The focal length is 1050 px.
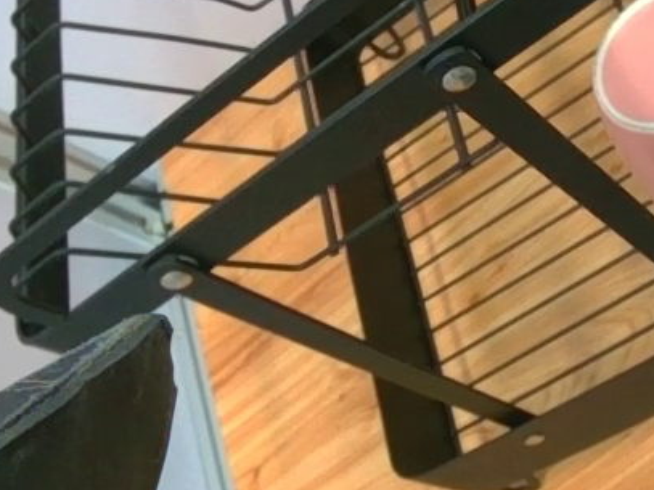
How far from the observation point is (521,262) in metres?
0.51

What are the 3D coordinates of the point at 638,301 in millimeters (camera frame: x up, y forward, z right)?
(-25, 455, 140)

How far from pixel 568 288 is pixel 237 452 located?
0.739 ft

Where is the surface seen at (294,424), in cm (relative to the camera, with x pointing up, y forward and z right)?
(-9.7, 57.7, -1.5)

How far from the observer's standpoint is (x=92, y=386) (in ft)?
0.40

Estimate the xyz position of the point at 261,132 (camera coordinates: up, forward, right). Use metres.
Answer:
(0.072, 0.677, -0.039)

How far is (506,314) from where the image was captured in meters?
0.50

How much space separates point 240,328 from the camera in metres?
0.63

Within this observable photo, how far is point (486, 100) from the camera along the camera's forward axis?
9.82 inches

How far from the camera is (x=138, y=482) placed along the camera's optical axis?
5.40 inches

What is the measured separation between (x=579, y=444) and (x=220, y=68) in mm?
389

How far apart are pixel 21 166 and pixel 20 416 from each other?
23.3 cm

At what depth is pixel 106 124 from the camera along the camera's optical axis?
0.73 metres

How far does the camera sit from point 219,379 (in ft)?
2.07

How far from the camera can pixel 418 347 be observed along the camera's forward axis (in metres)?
0.50
